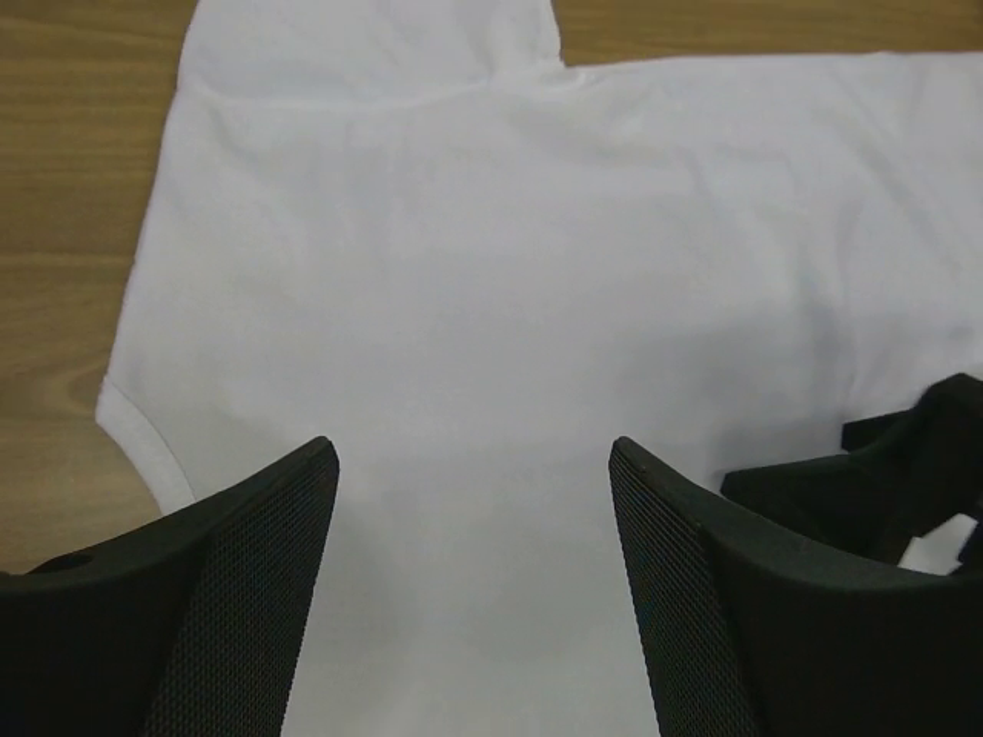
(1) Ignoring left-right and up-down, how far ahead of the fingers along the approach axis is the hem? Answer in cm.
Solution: 5.8 cm
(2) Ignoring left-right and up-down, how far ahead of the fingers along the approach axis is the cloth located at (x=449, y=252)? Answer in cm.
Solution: 14.6 cm
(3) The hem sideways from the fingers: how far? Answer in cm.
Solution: left: 14.2 cm
